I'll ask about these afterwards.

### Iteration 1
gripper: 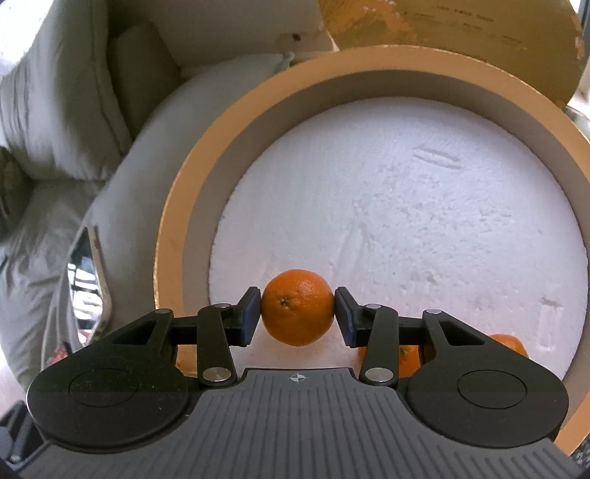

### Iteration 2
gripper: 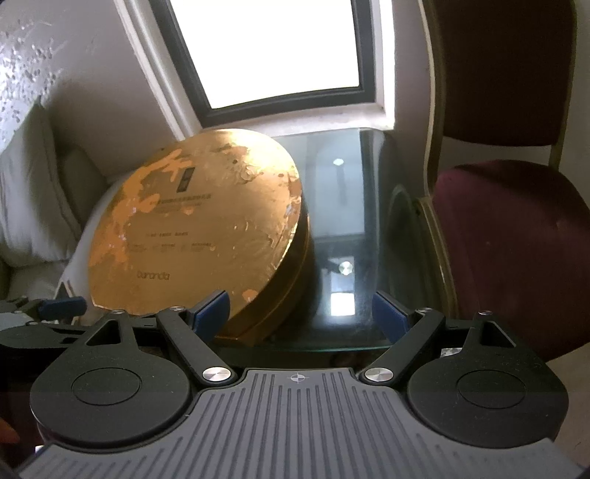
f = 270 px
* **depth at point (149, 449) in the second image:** 33 mm
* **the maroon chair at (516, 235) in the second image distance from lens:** 357 mm
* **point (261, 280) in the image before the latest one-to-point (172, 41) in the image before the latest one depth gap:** 193 mm
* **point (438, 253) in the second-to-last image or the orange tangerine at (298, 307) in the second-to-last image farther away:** Point (438, 253) in the second-to-last image
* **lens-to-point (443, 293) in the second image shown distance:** 385 mm
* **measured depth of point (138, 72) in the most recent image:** 436 mm
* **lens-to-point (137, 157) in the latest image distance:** 627 mm
